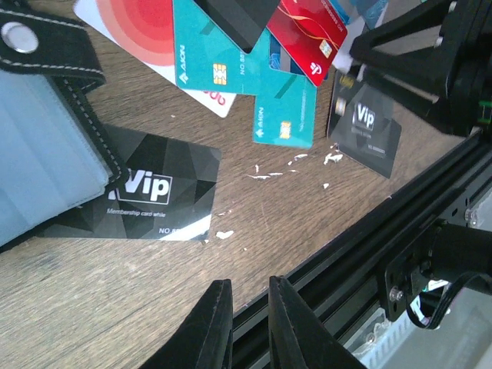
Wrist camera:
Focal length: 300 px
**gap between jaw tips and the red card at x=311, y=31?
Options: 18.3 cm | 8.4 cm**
18.3 cm

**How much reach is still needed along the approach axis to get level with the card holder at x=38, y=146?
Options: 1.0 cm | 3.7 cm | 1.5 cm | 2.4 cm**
3.7 cm

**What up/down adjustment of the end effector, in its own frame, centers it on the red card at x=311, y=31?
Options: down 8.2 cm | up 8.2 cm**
up 8.2 cm

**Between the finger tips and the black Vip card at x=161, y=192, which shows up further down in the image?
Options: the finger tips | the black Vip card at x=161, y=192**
the finger tips

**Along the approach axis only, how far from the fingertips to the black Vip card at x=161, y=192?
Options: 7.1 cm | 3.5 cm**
7.1 cm

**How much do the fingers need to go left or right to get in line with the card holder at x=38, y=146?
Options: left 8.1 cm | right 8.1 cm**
left 8.1 cm

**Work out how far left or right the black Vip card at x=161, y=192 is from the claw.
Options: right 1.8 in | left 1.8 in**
left 1.8 in

